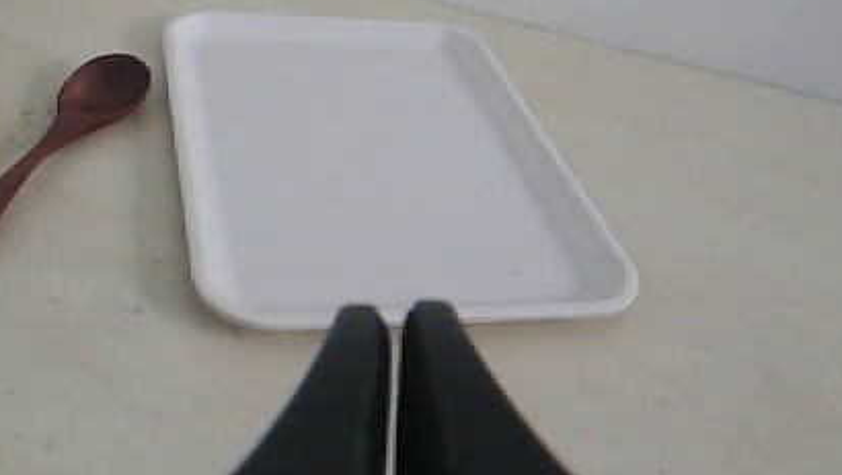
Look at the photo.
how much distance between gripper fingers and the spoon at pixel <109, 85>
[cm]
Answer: About 41.6 cm.
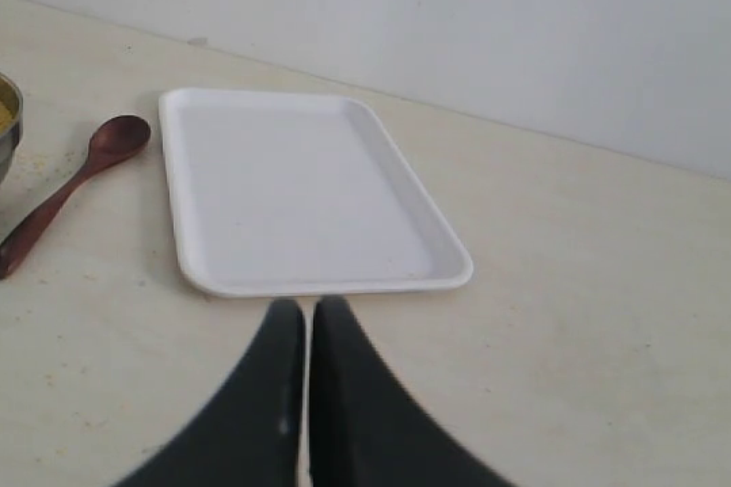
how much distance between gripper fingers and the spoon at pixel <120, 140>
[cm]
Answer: About 41.0 cm.
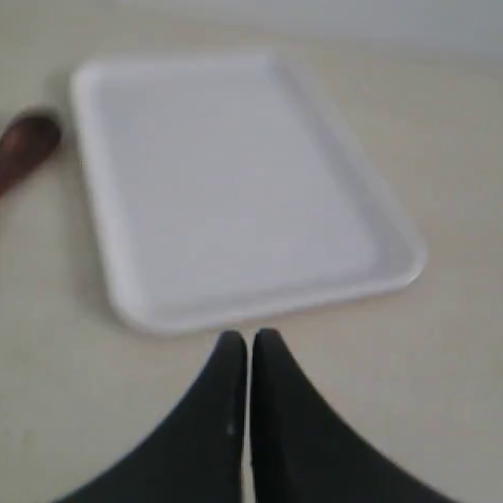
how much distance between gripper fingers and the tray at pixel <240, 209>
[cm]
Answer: About 22.8 cm.
